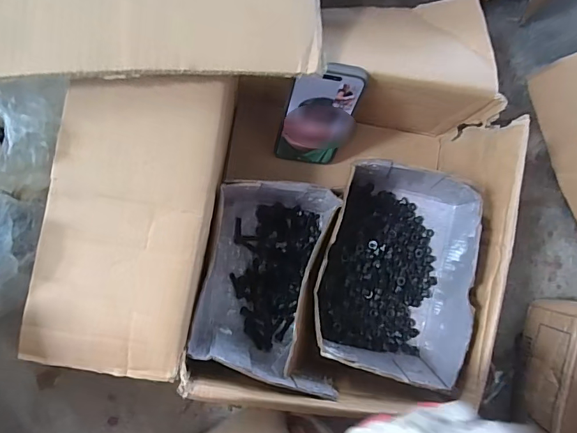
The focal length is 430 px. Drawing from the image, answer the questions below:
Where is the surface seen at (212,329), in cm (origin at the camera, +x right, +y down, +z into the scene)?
(-8.6, 12.8, 48.8)

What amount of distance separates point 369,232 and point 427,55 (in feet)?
0.659

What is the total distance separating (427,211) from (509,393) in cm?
25.8

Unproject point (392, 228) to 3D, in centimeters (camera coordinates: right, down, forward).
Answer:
(12.3, 1.5, 51.0)

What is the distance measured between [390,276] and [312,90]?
23.3cm

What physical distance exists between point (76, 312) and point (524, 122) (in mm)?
464

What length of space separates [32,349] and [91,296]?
69 mm

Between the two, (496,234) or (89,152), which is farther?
(496,234)

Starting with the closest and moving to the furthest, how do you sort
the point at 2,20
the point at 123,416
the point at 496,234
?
the point at 2,20 → the point at 496,234 → the point at 123,416

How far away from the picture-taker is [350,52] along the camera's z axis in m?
0.422

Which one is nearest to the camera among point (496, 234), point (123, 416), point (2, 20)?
point (2, 20)

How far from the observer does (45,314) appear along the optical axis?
1.204ft

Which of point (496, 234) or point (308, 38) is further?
point (496, 234)

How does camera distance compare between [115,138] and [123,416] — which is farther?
[123,416]

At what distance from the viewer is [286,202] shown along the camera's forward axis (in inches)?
20.82

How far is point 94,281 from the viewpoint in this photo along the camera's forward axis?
36.9 cm

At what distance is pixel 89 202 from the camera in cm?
37.6

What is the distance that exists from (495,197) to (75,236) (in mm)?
417

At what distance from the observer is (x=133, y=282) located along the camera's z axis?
373mm

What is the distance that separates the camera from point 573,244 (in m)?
0.587

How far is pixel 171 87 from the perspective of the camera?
38.3 cm

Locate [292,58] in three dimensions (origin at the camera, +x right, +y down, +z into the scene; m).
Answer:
(0.004, -0.138, 0.377)

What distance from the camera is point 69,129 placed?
0.379 metres
